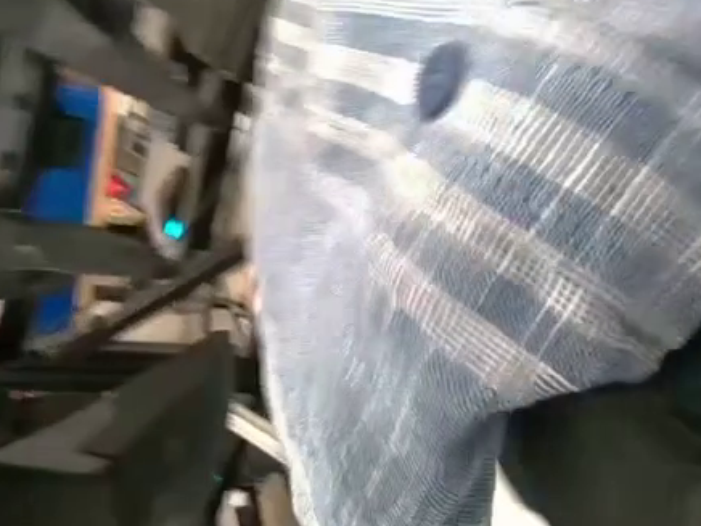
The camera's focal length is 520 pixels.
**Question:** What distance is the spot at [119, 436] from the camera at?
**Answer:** 6.0 centimetres.

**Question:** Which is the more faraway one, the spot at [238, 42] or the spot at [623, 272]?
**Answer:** The spot at [238, 42].

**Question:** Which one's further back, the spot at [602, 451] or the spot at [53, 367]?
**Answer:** The spot at [53, 367].

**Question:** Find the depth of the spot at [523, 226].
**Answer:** 8.1 centimetres.

